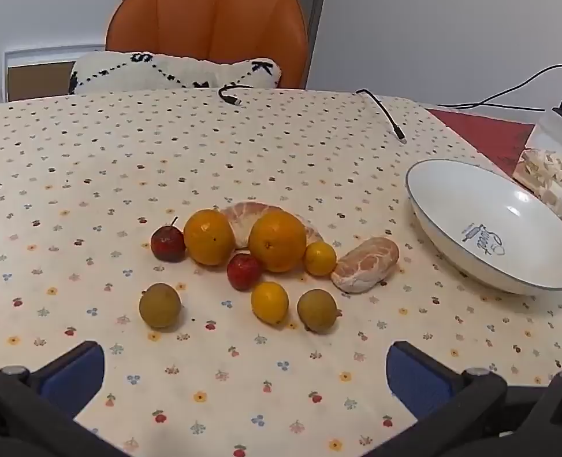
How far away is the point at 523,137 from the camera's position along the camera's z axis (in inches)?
30.79

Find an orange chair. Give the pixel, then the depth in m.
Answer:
[212,24], 0.966 m

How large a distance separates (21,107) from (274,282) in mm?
435

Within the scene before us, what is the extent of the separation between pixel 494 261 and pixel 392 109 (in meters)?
0.387

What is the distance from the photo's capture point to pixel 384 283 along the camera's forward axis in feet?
1.084

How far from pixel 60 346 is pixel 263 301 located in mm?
129

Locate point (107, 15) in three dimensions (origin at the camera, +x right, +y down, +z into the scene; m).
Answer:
(-0.679, -0.866, 1.476)

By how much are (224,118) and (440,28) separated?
3.426 feet

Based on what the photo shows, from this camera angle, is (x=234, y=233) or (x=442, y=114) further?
(x=442, y=114)

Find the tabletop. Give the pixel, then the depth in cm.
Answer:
(32, 180), 35.3 cm

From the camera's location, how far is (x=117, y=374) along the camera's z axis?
0.724 feet

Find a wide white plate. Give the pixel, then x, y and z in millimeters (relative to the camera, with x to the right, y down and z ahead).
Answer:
[491, 226], at (230, -4, 429)

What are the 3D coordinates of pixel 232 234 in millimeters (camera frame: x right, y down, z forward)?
(-34, 4, 303)

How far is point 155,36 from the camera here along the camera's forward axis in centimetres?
93.5

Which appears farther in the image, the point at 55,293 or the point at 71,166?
the point at 71,166

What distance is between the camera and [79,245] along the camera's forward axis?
297 millimetres

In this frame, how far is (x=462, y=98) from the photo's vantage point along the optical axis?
1.202 meters

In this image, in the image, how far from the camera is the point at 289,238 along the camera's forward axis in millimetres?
299

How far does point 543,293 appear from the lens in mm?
306

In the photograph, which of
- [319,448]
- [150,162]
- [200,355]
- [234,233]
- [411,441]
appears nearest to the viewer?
[411,441]
